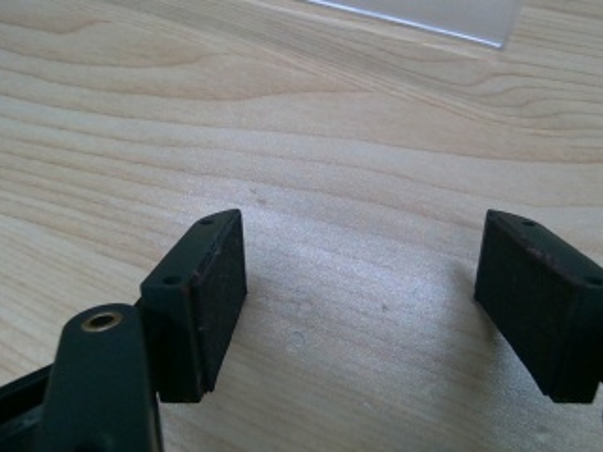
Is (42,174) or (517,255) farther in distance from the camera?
(42,174)

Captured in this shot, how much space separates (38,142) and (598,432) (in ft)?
0.565

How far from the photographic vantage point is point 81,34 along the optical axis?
0.529ft

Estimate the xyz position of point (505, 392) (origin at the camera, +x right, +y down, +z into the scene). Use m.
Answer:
(0.047, 0.038, 0.090)

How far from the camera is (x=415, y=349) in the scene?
9.6cm

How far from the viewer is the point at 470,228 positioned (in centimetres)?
11.0

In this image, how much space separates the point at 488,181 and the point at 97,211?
114 mm

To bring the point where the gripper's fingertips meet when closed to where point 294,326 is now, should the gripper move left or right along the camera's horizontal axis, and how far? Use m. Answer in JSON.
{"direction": "left", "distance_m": 0.018}

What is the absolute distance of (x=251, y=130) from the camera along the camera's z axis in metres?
0.132

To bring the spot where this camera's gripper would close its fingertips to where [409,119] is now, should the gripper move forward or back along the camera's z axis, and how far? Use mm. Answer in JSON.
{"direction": "forward", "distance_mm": 20}

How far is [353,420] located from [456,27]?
0.141 m

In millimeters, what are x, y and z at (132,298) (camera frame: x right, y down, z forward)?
(-43, 19, 107)

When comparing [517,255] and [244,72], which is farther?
[244,72]

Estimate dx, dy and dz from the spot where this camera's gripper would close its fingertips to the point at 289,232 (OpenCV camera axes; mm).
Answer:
(-20, -5, 2)

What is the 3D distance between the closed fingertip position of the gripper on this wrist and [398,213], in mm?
15

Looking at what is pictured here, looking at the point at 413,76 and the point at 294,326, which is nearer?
the point at 294,326

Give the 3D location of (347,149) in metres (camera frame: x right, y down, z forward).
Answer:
(0.014, -0.024, 0.126)

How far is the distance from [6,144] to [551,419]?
0.171m

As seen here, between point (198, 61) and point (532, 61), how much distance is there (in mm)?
120

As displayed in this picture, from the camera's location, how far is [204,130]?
13.4 cm

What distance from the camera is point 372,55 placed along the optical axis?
5.77 inches

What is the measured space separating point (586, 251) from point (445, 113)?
59 mm

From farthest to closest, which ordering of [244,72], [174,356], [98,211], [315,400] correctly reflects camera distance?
[244,72], [98,211], [315,400], [174,356]

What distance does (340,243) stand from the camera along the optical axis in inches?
4.36

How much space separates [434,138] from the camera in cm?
12.6

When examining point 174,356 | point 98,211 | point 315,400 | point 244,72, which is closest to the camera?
point 174,356

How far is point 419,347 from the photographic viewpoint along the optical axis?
0.315 feet
